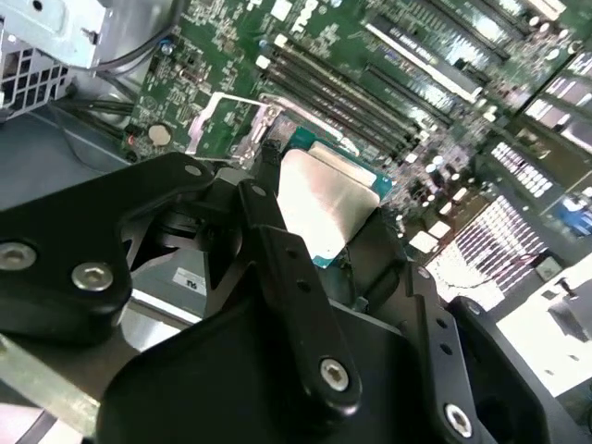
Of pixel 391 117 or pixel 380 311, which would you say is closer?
pixel 380 311

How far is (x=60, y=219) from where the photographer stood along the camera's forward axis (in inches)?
2.77

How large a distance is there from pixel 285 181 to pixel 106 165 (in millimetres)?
257

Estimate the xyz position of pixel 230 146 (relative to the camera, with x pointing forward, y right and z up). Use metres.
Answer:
(0.342, -0.059, 0.069)

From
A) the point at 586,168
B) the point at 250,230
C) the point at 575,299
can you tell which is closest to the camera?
the point at 250,230

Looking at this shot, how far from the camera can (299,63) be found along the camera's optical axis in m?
0.298

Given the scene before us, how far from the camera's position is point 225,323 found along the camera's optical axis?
0.234 feet

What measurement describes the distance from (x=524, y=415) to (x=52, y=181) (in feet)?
1.051

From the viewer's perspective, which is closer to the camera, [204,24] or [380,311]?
[380,311]

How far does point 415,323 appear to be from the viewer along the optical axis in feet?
0.295

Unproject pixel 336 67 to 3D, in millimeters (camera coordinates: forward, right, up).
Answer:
(299, 34, 125)

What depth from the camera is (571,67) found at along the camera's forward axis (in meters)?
0.286

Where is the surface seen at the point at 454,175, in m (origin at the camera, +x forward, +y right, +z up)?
(0.332, 0.146, 0.041)

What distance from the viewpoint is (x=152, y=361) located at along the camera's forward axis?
0.192 ft

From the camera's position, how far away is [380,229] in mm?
141

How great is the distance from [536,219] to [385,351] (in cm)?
23.3

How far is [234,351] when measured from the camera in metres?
0.067

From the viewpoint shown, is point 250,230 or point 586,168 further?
point 586,168

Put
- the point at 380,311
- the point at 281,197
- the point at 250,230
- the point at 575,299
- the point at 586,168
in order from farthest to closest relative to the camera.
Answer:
1. the point at 575,299
2. the point at 586,168
3. the point at 281,197
4. the point at 380,311
5. the point at 250,230

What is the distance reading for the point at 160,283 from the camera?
10.25 inches

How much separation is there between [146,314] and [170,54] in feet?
0.687

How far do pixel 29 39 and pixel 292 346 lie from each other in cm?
26.6
